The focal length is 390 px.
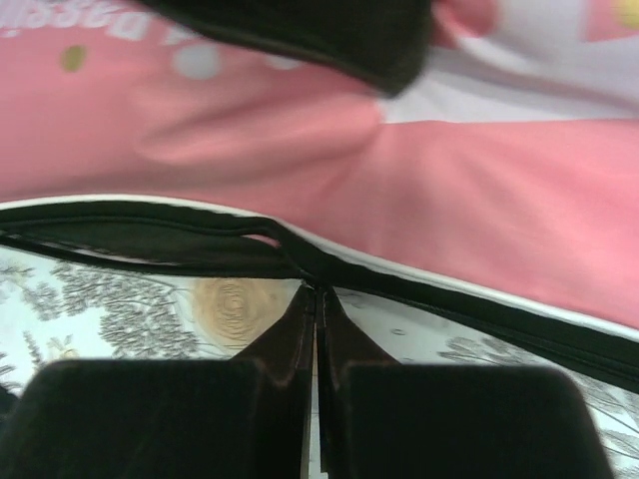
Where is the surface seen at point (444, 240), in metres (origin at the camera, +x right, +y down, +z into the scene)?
(0.039, -0.001, 0.123)

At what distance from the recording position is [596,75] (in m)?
0.12

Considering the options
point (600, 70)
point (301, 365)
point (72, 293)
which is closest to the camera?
point (301, 365)

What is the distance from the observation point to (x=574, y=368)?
0.407 feet

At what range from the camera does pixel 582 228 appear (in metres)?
0.12

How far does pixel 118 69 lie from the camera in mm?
150

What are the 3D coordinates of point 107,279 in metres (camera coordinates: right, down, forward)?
(-0.095, 0.016, 0.174)

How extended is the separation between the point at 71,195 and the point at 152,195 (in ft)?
0.13

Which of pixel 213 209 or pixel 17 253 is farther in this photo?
pixel 17 253

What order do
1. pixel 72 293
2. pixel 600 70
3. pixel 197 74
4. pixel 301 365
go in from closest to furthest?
pixel 301 365
pixel 600 70
pixel 197 74
pixel 72 293

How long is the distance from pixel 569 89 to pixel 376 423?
0.427 feet

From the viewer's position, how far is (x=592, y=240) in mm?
114

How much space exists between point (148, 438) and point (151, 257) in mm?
138

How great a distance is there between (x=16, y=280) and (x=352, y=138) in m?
0.17

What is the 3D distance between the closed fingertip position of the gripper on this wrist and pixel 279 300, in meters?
0.02

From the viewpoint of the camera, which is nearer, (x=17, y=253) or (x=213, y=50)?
(x=213, y=50)

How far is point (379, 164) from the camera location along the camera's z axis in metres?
0.13

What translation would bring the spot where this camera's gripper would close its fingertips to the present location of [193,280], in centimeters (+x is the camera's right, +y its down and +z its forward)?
(-5.2, -0.4, 1.5)

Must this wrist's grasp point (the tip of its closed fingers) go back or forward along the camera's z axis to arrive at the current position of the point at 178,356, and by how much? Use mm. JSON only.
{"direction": "forward", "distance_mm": 22}

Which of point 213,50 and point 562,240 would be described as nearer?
point 562,240

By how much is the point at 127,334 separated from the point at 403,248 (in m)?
0.13

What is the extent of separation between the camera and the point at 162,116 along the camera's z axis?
14.2 centimetres

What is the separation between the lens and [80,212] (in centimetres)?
15.1

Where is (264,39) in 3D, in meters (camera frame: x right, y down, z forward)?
(-0.011, -0.041, 0.078)

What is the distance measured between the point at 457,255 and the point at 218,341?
4.07 inches

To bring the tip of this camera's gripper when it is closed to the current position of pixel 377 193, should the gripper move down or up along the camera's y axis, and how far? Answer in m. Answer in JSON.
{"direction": "up", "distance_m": 0.036}

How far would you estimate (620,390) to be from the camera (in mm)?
134
